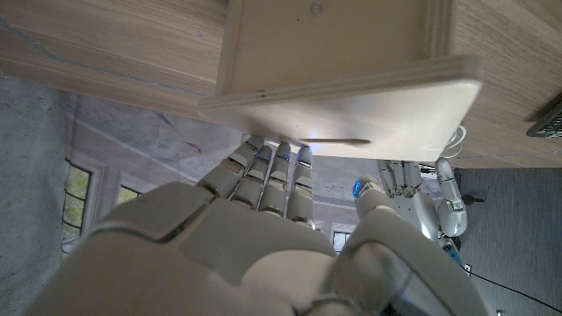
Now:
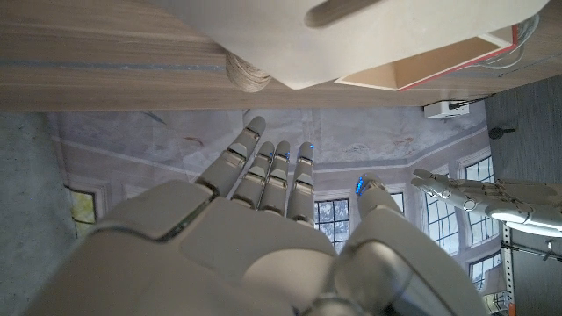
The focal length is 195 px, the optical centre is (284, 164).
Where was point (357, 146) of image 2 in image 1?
[337, 185]
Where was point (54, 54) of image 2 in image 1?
[103, 65]
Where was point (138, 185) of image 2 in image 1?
[133, 174]
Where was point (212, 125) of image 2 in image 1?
[213, 137]
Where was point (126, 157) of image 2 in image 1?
[129, 147]
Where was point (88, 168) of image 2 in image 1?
[91, 149]
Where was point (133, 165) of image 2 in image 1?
[134, 155]
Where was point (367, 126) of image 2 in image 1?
[349, 170]
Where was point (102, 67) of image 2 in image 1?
[136, 79]
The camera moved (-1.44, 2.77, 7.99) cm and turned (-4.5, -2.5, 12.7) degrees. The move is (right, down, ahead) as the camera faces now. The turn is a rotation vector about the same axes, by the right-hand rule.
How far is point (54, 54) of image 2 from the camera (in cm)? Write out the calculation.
Match in image 1: (103, 65)
Lens distortion: small, but non-square pixels can throw off triangulation
Estimated depth ≈ 29.5 cm
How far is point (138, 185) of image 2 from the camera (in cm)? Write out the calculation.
Match in image 1: (133, 174)
Lens distortion: small
Corrected for the turn = (133, 174) rotated by (4.5, 2.5, -12.7) degrees = (151, 189)
Shift in x = 151 - 138 = 13 px
Pixels from centre = 151 - 284 = -133 px
Depth = (focal length * move right - pixels from centre * move ahead) / shift = (195 * (-1.44) - (-133) * 7.99) / 13 = (-280.8 - (-1062.67)) / 13 = 781.87 / 13 = 60.1 cm
